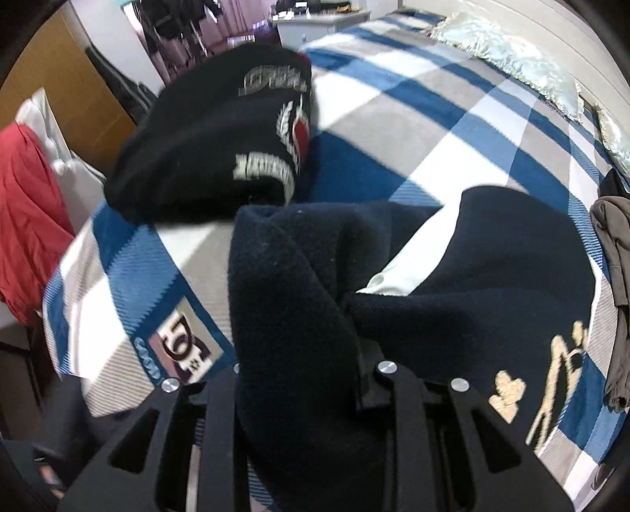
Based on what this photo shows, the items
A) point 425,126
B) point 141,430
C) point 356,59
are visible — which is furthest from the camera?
point 356,59

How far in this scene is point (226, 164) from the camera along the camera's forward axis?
199 millimetres

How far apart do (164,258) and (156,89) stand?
6.281 ft

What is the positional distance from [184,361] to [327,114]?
1.312ft

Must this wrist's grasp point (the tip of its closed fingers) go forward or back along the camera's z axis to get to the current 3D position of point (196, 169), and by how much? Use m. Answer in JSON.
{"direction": "forward", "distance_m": 0.070}

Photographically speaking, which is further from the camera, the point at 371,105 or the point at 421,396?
the point at 371,105

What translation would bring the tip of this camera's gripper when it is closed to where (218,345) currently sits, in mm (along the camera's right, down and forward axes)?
(-109, 56, 114)

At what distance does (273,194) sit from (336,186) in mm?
97

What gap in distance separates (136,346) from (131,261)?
0.422 feet

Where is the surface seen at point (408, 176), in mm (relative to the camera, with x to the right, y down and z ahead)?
(122, -113, 288)

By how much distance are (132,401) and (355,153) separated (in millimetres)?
460

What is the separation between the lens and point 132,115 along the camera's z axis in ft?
3.293

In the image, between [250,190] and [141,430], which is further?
[250,190]

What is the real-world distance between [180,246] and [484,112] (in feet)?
2.075

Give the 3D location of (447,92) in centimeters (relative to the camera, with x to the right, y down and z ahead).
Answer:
(29.1, -37.3, 37.3)

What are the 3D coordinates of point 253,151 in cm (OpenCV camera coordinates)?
(-5.7, -10.3, 20.3)

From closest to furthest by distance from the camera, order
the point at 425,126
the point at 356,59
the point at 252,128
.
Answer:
the point at 252,128 < the point at 425,126 < the point at 356,59

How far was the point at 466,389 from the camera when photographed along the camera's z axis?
0.204 feet

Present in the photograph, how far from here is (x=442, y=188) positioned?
11.04 inches

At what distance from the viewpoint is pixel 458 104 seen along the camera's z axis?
35.9 cm

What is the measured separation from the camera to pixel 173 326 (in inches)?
9.97

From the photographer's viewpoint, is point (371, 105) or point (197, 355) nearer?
point (197, 355)

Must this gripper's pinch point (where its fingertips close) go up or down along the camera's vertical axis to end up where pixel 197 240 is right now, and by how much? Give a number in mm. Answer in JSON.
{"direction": "up", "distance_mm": 65}

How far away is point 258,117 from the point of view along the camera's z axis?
21.1 centimetres

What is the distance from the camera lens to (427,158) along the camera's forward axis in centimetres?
29.5

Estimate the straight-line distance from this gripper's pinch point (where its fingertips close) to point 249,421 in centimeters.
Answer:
7.3

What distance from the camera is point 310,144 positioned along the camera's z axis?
1.008 feet
